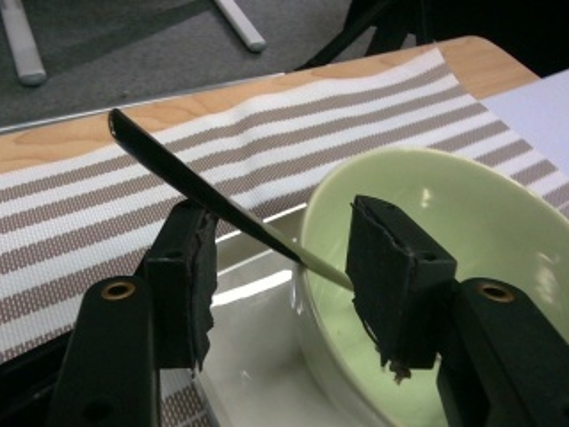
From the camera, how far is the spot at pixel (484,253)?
Estimated at 7.2 inches.
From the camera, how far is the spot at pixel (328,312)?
Estimated at 7.4 inches.
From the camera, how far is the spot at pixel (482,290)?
Estimated at 2.8 inches.
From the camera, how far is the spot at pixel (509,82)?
Estimated at 15.2 inches.
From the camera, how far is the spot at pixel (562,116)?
Estimated at 13.7 inches.
